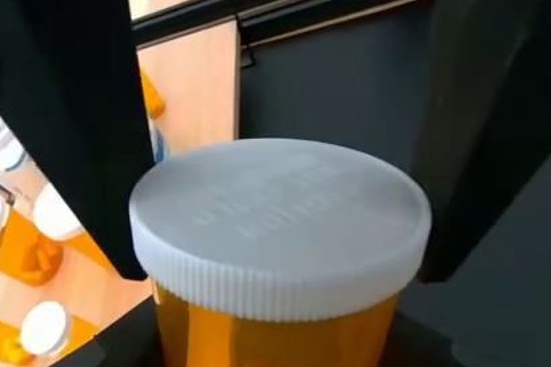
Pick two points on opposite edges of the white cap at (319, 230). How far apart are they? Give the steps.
True span ≈ 3.8 cm
Edges: (132, 230), (428, 230)
Span in pixels = 428 - 132 = 296 px
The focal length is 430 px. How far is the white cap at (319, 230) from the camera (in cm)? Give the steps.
Distance = focal length × true span / span in pixels = 430 × 3.8 / 296 = 5.5 cm
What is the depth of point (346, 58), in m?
0.36
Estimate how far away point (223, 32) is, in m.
0.36
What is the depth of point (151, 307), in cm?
9.0
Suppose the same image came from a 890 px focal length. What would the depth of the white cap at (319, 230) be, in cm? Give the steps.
Distance = focal length × true span / span in pixels = 890 × 3.8 / 296 = 11.4 cm
